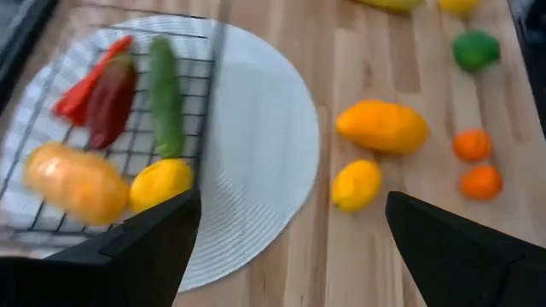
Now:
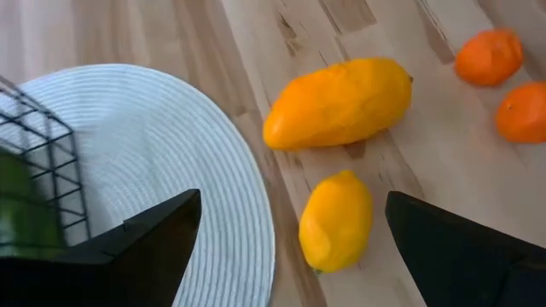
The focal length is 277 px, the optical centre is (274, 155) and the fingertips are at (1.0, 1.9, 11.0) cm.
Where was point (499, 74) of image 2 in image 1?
[473, 155]
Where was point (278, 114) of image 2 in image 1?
[350, 114]
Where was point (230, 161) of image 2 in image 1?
[305, 129]
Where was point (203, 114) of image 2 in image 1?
[299, 94]
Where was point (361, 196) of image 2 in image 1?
[379, 175]
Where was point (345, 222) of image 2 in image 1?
[365, 184]
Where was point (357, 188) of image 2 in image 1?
[377, 172]
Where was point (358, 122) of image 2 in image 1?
[393, 138]
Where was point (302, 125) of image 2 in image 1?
[363, 126]
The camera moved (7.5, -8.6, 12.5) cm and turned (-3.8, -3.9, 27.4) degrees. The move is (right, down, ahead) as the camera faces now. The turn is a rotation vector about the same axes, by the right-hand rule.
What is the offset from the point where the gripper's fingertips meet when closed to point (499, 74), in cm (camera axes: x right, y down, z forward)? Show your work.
Same point in image 1: (473, 155)
Lens distortion: small
With the camera's turn undone = (473, 155) rotated by (3.8, 3.9, -27.4) degrees = (477, 34)
Parallax in y = 34 - 74 = -40 px
Pixels from centre = 34 - 155 = -121 px
Depth = (focal length * move down - pixels from centre * move ahead) / parallax = (277 * (-8.6) - (-121) * 12.5) / (-40) = (-2382.2 - (-1512.5)) / (-40) = -869.7 / (-40) = 21.7 cm
Right of the camera ~ 17.8 cm
Down from the camera ~ -6.5 cm
From the fingertips = (right, down, depth) - fingertips = (17.8, -6.5, 21.7) - (1.0, 1.9, 11.0) = (16.8, -8.4, 10.7) cm
Between the fingers? no
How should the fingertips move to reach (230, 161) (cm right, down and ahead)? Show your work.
Same point in image 1: (305, 129)
Lens distortion: small
With the camera's turn undone = (305, 129) rotated by (3.8, 3.9, -27.4) degrees = (304, 95)
Parallax in x = 304 - 230 = 74 px
Pixels from centre = 304 - 274 = 30 px
Depth = (focal length * move right - pixels from centre * move ahead) / parallax = (277 * 7.5 - 30 * 12.5) / 74 = (2077.5 - 375) / 74 = 1702.5 / 74 = 23.0 cm
Right of the camera = (x - centre x) * depth / focal length = (230 - 274) * 23.0 / 277 = -3.7 cm
Down from the camera = (y - centre y) * depth / focal length = (161 - 155) * 23.0 / 277 = 0.5 cm
From the fingertips = (right, down, depth) - fingertips = (-3.7, 0.5, 23.0) - (1.0, 1.9, 11.0) = (-4.7, -1.4, 12.0) cm
Between the fingers? no
